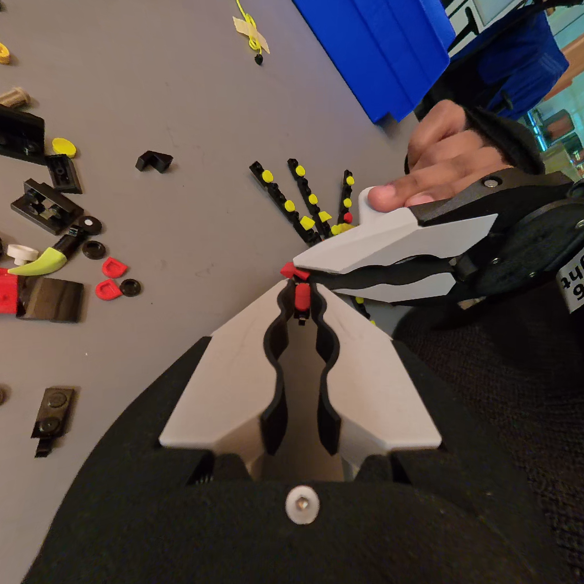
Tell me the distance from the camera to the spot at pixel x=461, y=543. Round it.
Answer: Approximately 4 centimetres
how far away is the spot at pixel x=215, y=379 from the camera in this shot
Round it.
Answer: Approximately 8 centimetres
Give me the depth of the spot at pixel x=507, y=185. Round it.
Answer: Approximately 13 centimetres
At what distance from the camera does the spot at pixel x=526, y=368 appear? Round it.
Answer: Approximately 17 centimetres
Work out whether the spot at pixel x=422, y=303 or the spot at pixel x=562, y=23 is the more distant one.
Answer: The spot at pixel x=562, y=23
